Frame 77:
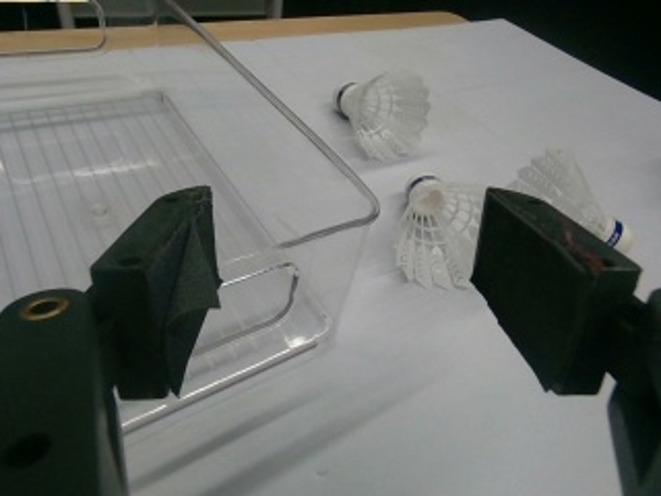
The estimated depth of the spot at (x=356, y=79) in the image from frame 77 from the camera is 17 in.
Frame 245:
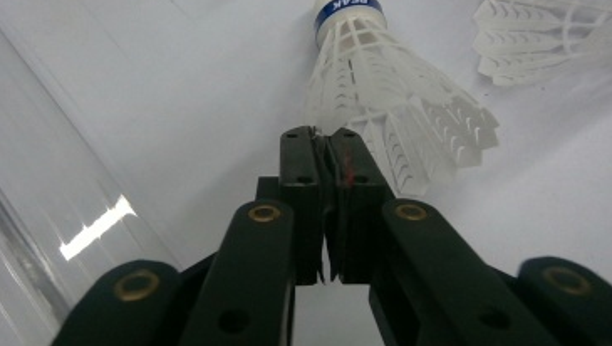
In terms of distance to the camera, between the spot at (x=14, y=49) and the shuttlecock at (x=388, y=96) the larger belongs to the spot at (x=14, y=49).
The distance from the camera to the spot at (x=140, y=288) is 2 in.
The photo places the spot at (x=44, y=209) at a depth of 5 in.
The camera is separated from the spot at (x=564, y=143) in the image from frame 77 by 16 in.
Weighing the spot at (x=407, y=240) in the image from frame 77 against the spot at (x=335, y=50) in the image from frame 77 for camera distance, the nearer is the spot at (x=407, y=240) in the image from frame 77.
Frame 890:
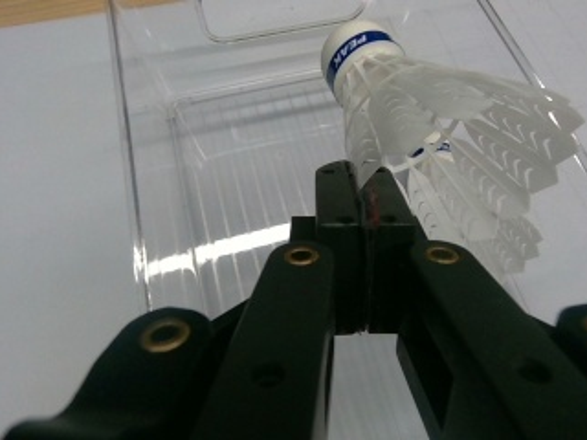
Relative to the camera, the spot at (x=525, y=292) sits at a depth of 7 in.
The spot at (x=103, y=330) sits 7 in from the camera.
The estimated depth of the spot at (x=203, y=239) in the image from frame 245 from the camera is 5 in.
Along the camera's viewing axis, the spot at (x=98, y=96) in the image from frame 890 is 10 in out.
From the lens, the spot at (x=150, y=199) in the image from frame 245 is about 5 in away.
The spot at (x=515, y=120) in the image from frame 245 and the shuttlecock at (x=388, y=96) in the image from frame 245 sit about 2 in from each other.
